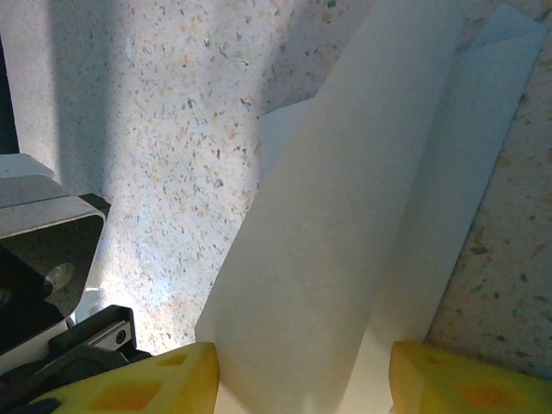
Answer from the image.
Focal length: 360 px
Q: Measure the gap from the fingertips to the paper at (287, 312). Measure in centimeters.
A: 1.3
